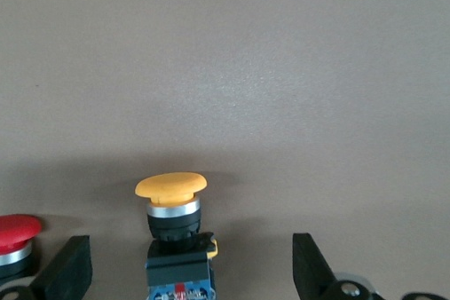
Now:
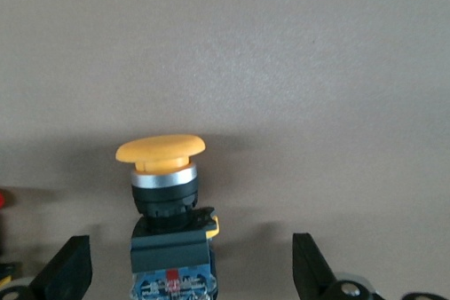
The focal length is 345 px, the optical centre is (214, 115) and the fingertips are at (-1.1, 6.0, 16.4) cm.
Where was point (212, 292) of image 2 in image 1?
out of view
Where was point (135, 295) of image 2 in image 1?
out of view
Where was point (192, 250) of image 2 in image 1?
[195, 268]
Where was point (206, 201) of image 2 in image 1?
[209, 219]
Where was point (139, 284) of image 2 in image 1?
[153, 296]
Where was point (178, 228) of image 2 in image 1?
[185, 250]
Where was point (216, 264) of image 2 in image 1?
[215, 280]
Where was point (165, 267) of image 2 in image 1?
[174, 282]
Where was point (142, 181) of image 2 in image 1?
[156, 211]
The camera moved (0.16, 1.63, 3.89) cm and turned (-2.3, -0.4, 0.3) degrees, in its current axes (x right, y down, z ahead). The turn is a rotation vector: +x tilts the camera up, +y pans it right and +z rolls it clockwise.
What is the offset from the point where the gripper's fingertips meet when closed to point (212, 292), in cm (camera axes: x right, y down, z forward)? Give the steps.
Match in image 1: out of view, so can't triangulate
Depth ≈ 15.1 cm
Right of the camera = (x − centre x) × depth ÷ focal length = (212 − 214) × 15.1 ÷ 345 = -0.1 cm
Down from the camera = (y − centre y) × depth ÷ focal length = (292 − 115) × 15.1 ÷ 345 = 7.7 cm
Offset = (right, down, depth) − fingertips = (-0.1, 7.7, 15.1) − (-1.1, 6.0, 16.4) = (1.0, 1.7, -1.3) cm
Between the fingers? maybe
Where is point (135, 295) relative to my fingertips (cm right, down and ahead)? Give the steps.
Match in image 1: out of view, so can't triangulate
Depth ≈ 14.8 cm
Right of the camera = (x − centre x) × depth ÷ focal length = (135 − 214) × 14.8 ÷ 345 = -3.4 cm
Down from the camera = (y − centre y) × depth ÷ focal length = (295 − 115) × 14.8 ÷ 345 = 7.7 cm
Offset = (right, down, depth) − fingertips = (-3.4, 7.7, 14.8) − (-1.1, 6.0, 16.4) = (-2.3, 1.7, -1.6) cm
Between the fingers? maybe
